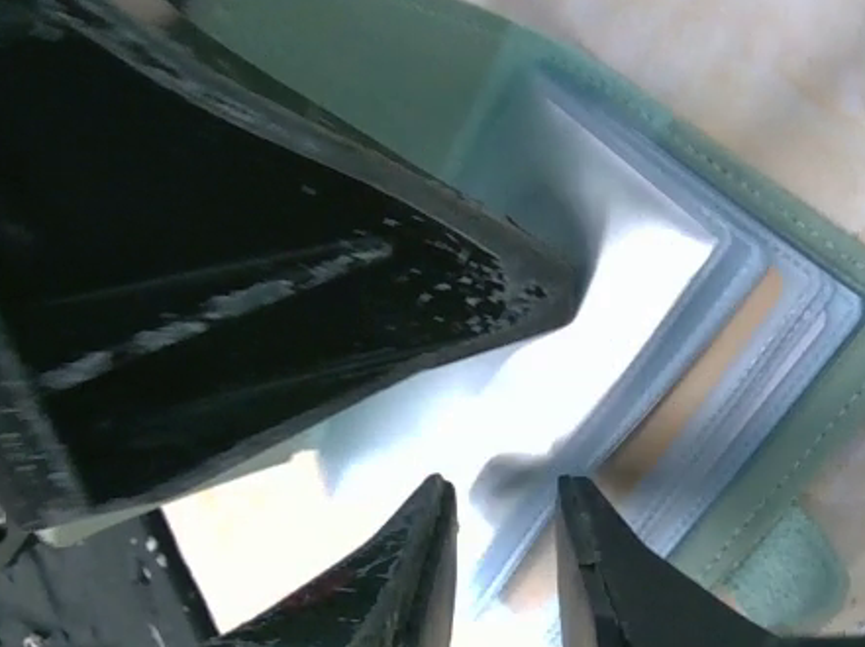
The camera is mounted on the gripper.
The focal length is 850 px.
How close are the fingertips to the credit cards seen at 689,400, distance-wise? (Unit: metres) 0.037
